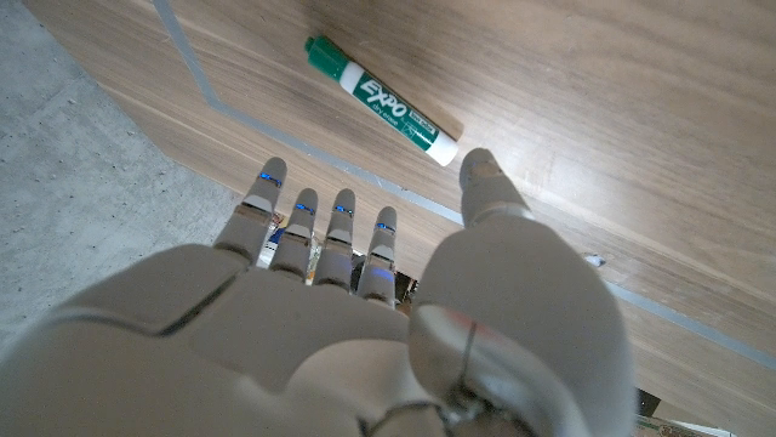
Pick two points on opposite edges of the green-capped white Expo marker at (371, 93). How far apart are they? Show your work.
Real span ≈ 12.2 cm
Edges: (306, 41), (452, 157)
Apparent span = √((452 - 306)² + (157 - 41)²) = 186 px
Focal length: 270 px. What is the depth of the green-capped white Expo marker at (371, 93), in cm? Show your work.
Depth = focal length · real span / apparent span = 270 · 12.2 / 186 = 17.7 cm
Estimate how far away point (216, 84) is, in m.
0.26
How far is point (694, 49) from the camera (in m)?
0.11
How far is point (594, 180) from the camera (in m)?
0.18
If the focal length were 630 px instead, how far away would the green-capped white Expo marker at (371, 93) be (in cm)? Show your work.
Depth = focal length · real span / apparent span = 630 · 12.2 / 186 = 41.3 cm
